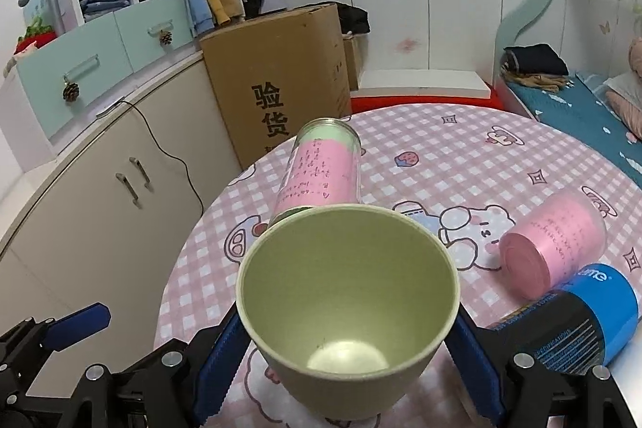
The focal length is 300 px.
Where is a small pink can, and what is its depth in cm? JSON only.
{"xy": [322, 167], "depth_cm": 22.0}
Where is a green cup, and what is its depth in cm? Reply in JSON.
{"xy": [349, 293], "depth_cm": 14.3}
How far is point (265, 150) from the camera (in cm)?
112.8
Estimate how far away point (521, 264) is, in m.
0.18
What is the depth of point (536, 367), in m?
0.06
